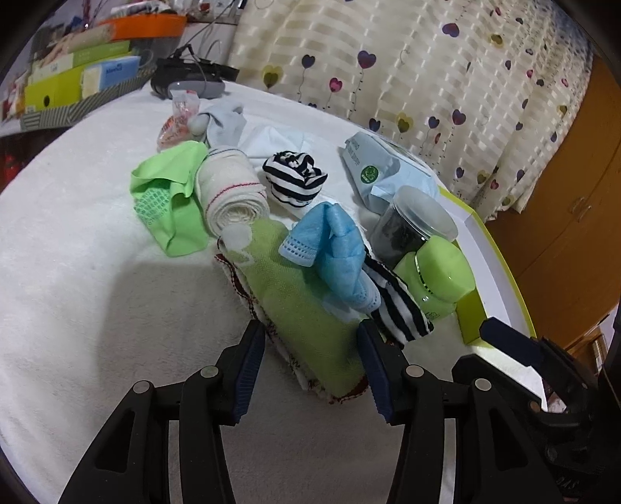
Find a blue face mask and give the pixel.
[334, 244]

Of the two, the rolled cream cloth and the spot at [340, 75], which is closest to the camera? Answer in a sentence.
Measured from the camera, the closer of the rolled cream cloth and the spot at [340, 75] is the rolled cream cloth.

How much distance separates the camera from the folded green cloth at [307, 310]? Tell me briefly.
The depth of the folded green cloth at [307, 310] is 10.7cm.

When you look at this picture and think about how far things are from the camera, which would you say is nearer, the spot at [257, 249] or the spot at [303, 192]? Answer in a sentence.
Between the spot at [303, 192] and the spot at [257, 249], the nearer to the camera turns out to be the spot at [257, 249].

